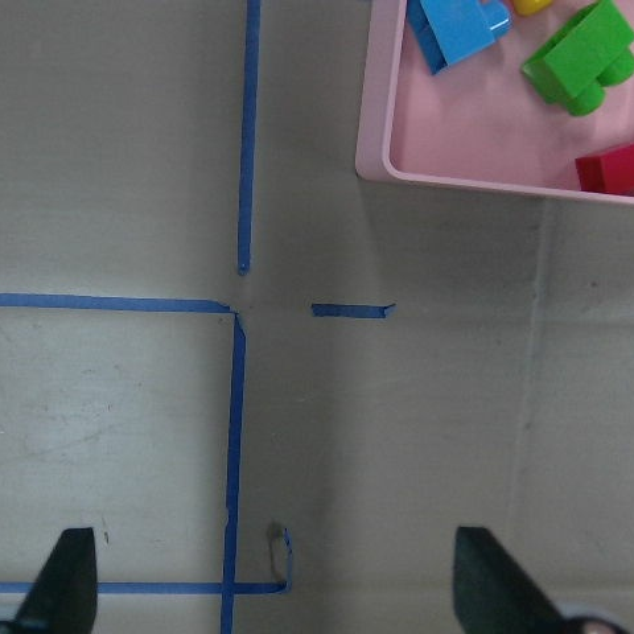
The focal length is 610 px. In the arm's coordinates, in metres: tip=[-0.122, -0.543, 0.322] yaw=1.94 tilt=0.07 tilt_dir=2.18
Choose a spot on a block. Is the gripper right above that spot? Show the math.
Block: at (585, 58)
Where the gripper would land: (223, 352)
Gap right in the image: about 0.260 m
Gap up in the image: about 0.210 m
Image right, in the arm's axes = (cos(yaw), sin(yaw)) = (cos(1.94), sin(1.94)) = (-0.361, 0.933)
Image up, in the arm's axes = (-sin(yaw), cos(yaw)) = (-0.933, -0.361)
Move = gap right * image right + gap up * image up = 0.260 * (-0.361, 0.933) + 0.210 * (-0.933, -0.361) = (-0.290, 0.167) m
New position = tip + move = (-0.122, -0.543) + (-0.290, 0.167) = (-0.412, -0.376) m
Distance to move = sqrt((-0.290)^2 + 0.167^2) = 0.335 m
Lined up (within 0.02 m)? 0.335 >= 0.02, so no
